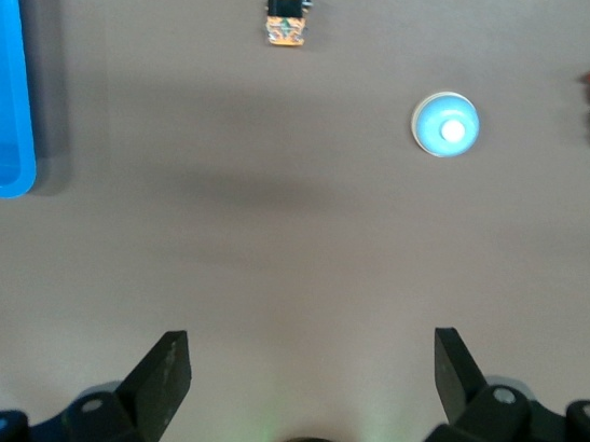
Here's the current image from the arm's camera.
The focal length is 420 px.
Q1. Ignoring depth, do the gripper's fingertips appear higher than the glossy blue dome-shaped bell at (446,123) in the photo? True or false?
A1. False.

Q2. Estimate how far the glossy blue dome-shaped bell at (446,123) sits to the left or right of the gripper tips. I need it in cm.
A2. Just about 11.2 cm right.

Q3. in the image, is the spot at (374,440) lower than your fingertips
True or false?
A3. True.

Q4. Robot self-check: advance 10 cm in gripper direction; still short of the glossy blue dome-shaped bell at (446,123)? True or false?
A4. true

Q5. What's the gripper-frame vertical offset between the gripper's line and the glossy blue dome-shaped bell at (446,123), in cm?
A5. Target offset 9.0 cm up.

